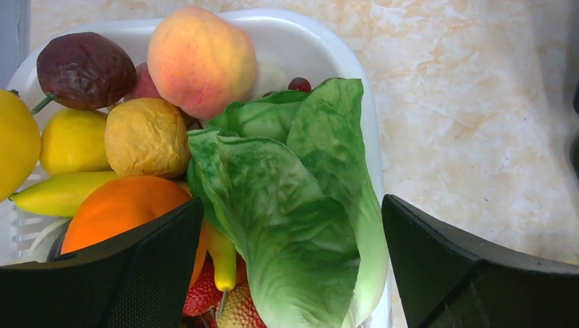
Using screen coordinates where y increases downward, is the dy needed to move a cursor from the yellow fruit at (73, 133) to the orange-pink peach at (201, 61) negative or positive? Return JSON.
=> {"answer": "negative"}
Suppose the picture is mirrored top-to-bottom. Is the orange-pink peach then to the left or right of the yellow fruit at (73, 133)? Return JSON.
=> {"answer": "right"}
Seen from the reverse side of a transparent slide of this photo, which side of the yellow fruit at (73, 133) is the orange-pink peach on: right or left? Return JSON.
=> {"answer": "left"}
